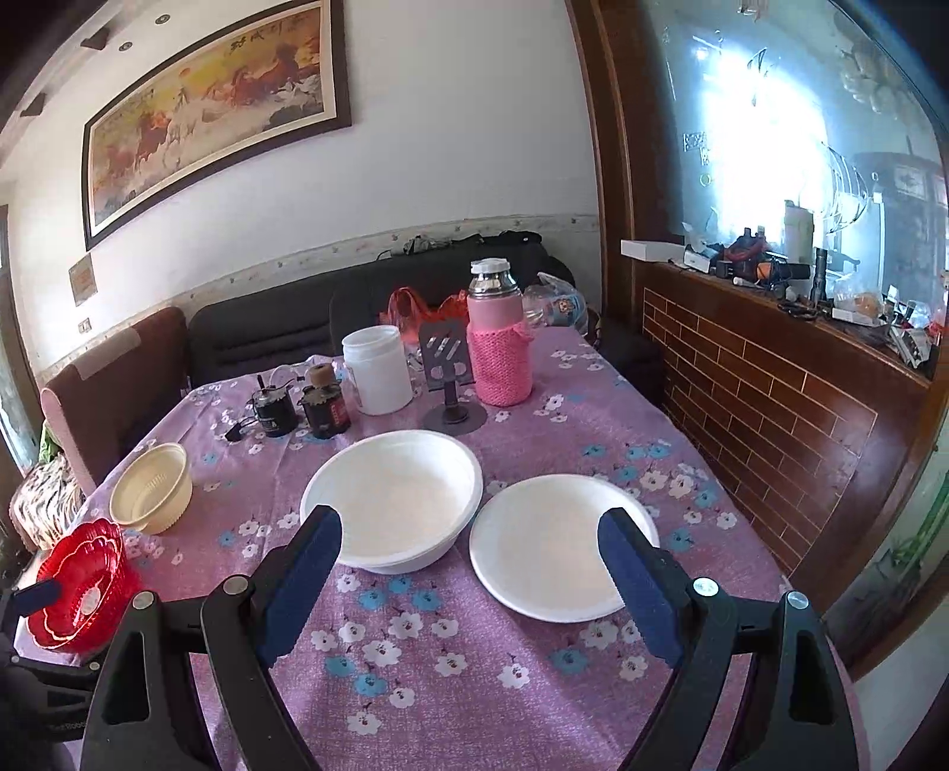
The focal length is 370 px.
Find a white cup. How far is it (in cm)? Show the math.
Pixel: (373, 354)
Edge pixels: (351, 378), (406, 362)
Apparent size = √((406 − 351)² + (378 − 362)²) = 57 px
Real size ≈ 7.7 cm
Distance = focal length × real size / apparent size = 370 × 7.7 / 57 = 50.0 cm
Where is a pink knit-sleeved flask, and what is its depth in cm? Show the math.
Pixel: (499, 338)
Edge pixels: (487, 259), (509, 405)
Apparent size = √((509 − 487)² + (405 − 259)²) = 148 px
Real size ≈ 18.7 cm
Distance = focal length × real size / apparent size = 370 × 18.7 / 148 = 46.8 cm
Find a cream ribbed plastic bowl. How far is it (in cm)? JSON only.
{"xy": [163, 475], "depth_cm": 36.7}
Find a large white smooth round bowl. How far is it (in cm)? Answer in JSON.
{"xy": [403, 493], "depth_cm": 33.4}
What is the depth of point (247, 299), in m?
1.447
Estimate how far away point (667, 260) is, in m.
1.041
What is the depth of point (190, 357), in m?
1.391
